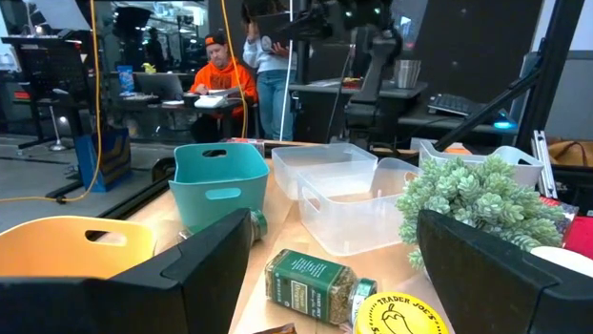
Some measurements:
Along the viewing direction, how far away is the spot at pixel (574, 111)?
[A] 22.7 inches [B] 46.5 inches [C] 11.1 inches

[B] 46.5 inches

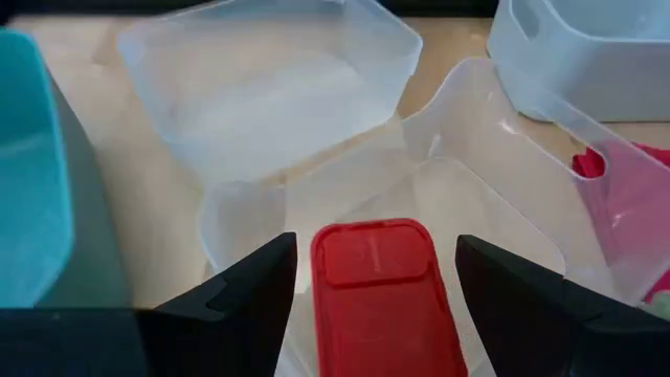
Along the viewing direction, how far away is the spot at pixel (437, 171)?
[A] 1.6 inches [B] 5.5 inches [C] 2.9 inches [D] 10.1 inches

[D] 10.1 inches

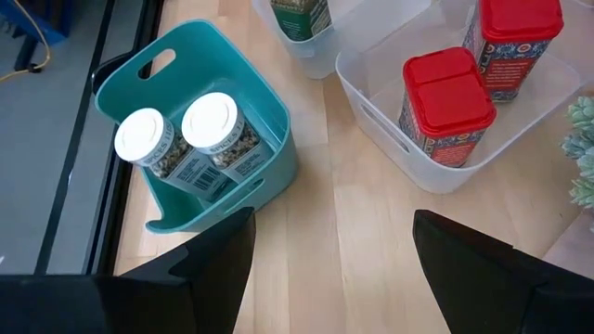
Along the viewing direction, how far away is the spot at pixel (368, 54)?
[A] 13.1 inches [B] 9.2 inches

[A] 13.1 inches

